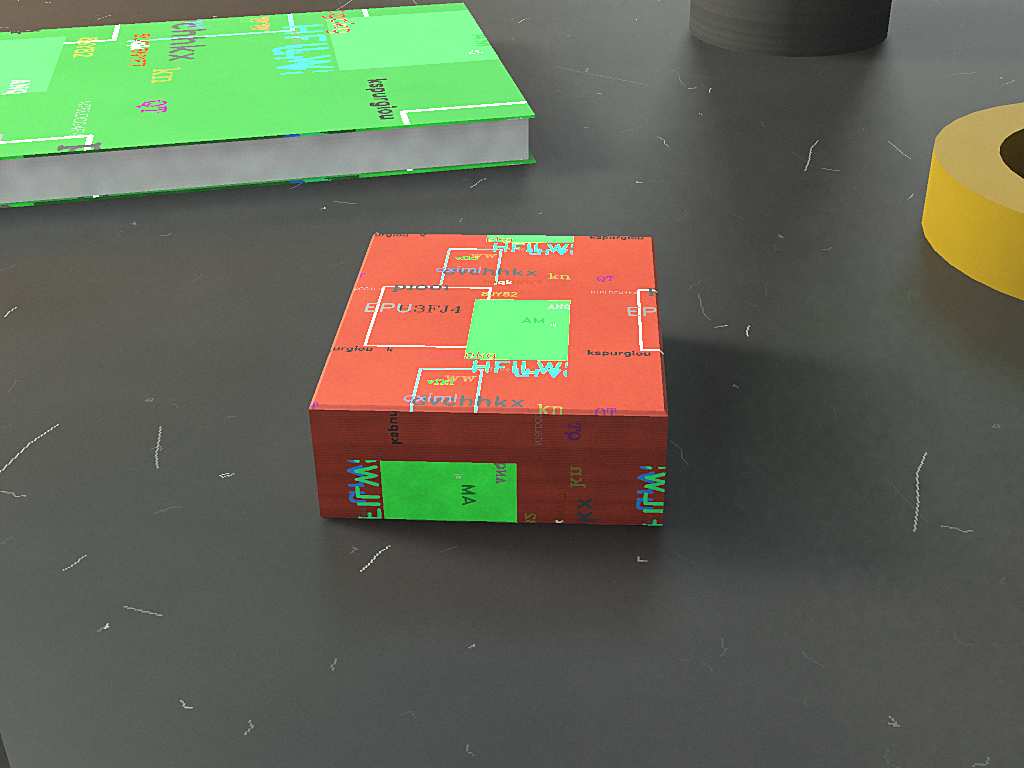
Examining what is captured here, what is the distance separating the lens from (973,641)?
0.237 metres

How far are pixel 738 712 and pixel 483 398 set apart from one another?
78 mm

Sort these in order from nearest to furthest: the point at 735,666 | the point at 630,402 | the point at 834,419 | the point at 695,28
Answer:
the point at 735,666 → the point at 630,402 → the point at 834,419 → the point at 695,28

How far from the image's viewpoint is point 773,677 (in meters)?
0.230

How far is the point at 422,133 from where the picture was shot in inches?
17.15

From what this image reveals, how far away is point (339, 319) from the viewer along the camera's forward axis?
1.147 ft

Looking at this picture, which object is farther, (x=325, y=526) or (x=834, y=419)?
(x=834, y=419)

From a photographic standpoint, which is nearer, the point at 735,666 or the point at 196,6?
the point at 735,666

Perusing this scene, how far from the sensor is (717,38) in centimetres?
56.2

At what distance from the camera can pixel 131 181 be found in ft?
1.393

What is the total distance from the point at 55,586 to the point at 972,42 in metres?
0.463

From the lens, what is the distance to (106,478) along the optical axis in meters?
0.286

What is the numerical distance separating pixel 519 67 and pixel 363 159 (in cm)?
13.1

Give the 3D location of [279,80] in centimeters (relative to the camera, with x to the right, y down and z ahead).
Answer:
(-8.5, -11.1, 47.5)

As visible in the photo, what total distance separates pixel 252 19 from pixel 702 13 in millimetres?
194

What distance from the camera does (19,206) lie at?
1.379 ft

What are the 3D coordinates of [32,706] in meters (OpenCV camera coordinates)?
(-0.084, 0.056, 0.227)
